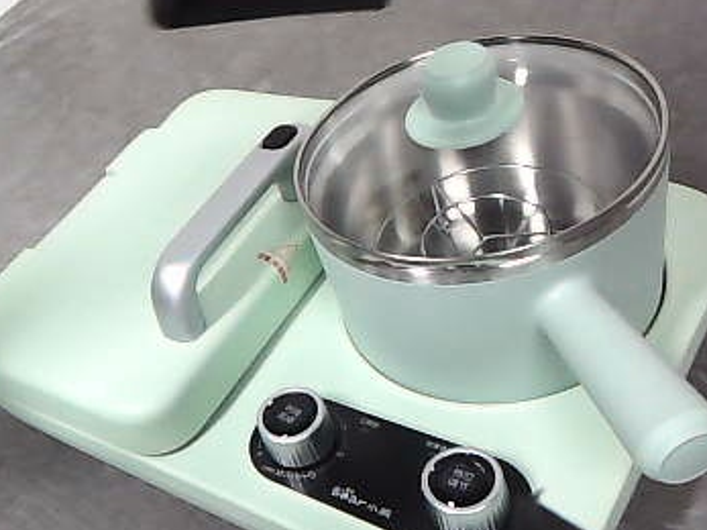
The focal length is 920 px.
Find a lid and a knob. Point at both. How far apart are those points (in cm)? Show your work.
Lid: pixel (487, 157), depth: about 39.7 cm
Knob: pixel (465, 490), depth: about 36.8 cm
Gap across the image: about 13.9 cm
Depth gap = 39.7 - 36.8 = 2.9 cm
Straight-line distance = sqrt(gap across the image^2 + depth gap^2) = sqrt(13.9^2 + 2.9^2) = 14.2 cm
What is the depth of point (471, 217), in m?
0.409
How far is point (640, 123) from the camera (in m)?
0.379
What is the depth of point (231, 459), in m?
0.439
